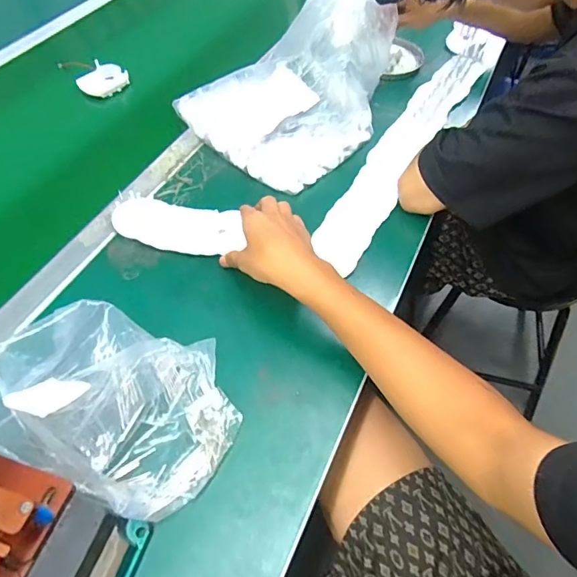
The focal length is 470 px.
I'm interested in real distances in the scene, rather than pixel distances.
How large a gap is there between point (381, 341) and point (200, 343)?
0.180 metres

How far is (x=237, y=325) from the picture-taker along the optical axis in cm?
50.5

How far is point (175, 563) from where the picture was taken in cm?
38.5

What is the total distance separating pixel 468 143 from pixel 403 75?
1.212 ft

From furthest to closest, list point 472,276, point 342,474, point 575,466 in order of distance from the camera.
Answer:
point 472,276
point 342,474
point 575,466

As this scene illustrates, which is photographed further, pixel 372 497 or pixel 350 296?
pixel 372 497

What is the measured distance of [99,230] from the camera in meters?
0.581

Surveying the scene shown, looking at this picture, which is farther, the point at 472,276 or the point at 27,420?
the point at 472,276

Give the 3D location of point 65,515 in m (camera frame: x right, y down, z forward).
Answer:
(-0.160, 0.163, 0.348)

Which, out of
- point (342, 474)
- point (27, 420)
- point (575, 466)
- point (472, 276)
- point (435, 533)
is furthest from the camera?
point (472, 276)

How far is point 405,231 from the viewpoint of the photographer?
606 millimetres

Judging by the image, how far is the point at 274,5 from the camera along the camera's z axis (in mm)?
1010

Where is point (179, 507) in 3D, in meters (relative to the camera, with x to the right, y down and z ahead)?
(-0.091, 0.182, 0.402)

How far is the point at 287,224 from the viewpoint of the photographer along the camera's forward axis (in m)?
0.492

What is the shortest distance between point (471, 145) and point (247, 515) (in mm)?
447

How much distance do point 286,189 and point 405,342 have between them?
0.973 feet

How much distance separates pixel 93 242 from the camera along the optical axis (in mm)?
570

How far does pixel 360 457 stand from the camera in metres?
0.594

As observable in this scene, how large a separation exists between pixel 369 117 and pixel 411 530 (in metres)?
0.556

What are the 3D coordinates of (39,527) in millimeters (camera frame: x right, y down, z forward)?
(-171, 164, 334)

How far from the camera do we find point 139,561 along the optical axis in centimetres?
38.1

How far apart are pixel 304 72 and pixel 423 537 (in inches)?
23.97

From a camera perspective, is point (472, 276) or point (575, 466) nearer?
point (575, 466)
